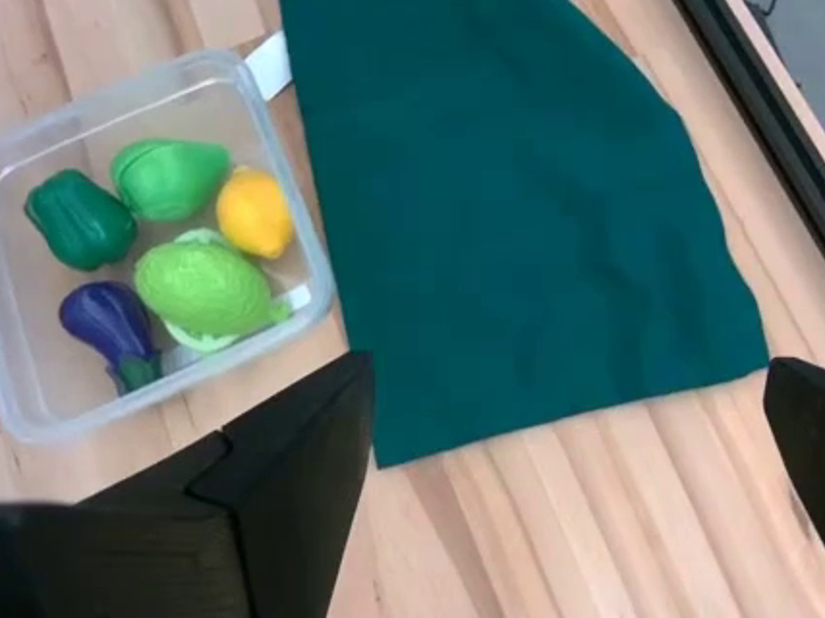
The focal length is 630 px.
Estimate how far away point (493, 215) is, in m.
0.377
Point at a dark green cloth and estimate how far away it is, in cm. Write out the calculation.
Position in the image: (512, 213)
Edge pixels: (318, 196), (677, 116)
Size in the image = √((677 − 318)² + (196 − 116)²) = 368 px
Physical size ≈ 22.3 cm
Distance = focal length × physical size ÷ size in the image = 630 × 22.3 ÷ 368 = 38.2 cm
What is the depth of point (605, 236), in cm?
36.9
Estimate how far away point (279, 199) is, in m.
0.347
